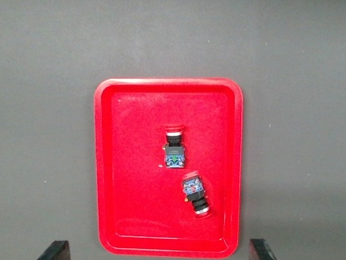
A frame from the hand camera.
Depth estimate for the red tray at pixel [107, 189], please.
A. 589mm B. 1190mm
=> A
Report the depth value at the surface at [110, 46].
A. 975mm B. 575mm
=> B
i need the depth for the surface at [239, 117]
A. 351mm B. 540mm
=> B
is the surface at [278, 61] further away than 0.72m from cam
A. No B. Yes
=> A
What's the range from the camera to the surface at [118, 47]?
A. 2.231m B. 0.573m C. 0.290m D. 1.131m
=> B
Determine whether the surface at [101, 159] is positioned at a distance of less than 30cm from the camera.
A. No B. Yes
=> A
